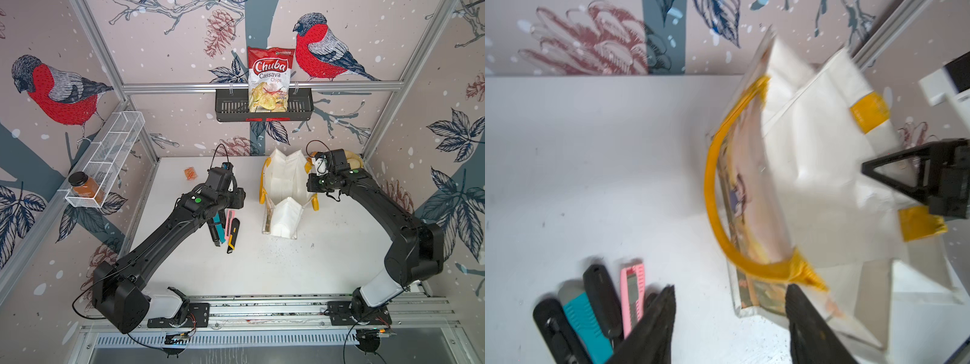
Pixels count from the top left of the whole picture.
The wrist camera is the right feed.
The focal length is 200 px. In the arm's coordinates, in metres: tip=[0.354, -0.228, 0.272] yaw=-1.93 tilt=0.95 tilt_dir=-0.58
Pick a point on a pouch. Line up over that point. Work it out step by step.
Pouch: pixel (816, 157)
Where the gripper would land: (677, 286)
Offset right in the picture ≈ 0.143 m
Offset up in the picture ≈ 0.140 m
Picture right, in the arm's axes = (cos(yaw), sin(yaw)) = (cos(-1.93), sin(-1.93)) = (-0.352, -0.936)
Picture up, in the arm's axes = (-sin(yaw), cos(yaw)) = (0.936, -0.352)
Move = offset right × picture right + offset up × picture up = 0.143 × (-0.352, -0.936) + 0.140 × (0.936, -0.352) = (0.081, -0.183) m
Target = tip + move = (0.354, -0.228) + (0.081, -0.183) = (0.435, -0.411) m
Distance to move = √(0.081² + (-0.183)²) = 0.200 m
Lined up already (within 0.02 m)? 0.200 ≥ 0.02, so no
